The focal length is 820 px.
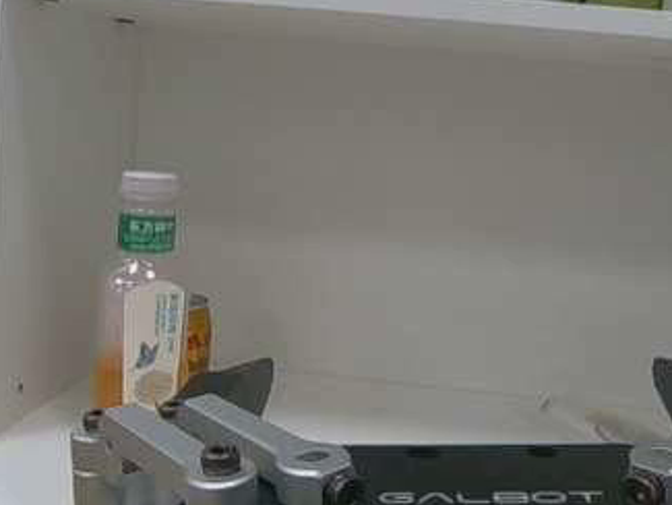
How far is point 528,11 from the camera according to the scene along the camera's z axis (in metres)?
0.444

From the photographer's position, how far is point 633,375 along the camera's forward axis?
2.505 ft

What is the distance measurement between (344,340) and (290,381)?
64 mm

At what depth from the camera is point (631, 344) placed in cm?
75.8

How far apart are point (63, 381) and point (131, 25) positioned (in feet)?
1.059

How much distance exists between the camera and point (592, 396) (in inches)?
30.44

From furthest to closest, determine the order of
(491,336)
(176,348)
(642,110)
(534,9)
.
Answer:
(491,336) → (642,110) → (176,348) → (534,9)

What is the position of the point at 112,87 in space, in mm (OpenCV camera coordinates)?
(-198, -148, 746)

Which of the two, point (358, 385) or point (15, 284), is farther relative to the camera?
point (358, 385)

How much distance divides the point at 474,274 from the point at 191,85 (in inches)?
12.79

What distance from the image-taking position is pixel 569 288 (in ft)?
2.493

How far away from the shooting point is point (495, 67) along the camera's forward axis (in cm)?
73.6

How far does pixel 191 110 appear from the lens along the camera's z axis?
0.793m

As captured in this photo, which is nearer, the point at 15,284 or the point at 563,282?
the point at 15,284

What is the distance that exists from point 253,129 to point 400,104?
0.143 m

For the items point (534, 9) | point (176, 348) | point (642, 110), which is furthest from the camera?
point (642, 110)

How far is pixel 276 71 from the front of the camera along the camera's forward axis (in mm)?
773

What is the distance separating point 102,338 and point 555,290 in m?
0.405

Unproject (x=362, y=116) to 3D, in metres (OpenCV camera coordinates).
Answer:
(0.027, -0.128, 0.766)

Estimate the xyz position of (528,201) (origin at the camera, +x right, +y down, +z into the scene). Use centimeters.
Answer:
(18.2, -4.7, 75.3)

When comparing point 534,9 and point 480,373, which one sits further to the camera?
point 480,373

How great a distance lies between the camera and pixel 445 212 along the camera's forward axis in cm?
76.8

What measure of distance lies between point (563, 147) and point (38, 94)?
44.8 cm
